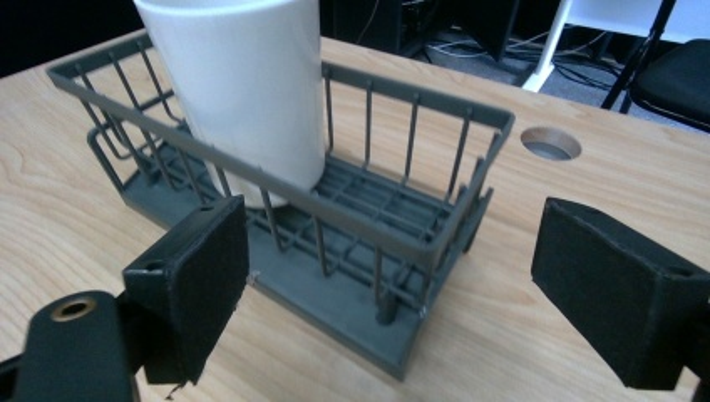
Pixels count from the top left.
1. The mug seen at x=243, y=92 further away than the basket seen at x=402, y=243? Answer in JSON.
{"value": true}
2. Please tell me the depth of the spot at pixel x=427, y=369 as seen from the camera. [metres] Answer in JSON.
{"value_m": 0.183}
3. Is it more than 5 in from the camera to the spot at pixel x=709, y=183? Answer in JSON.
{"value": true}
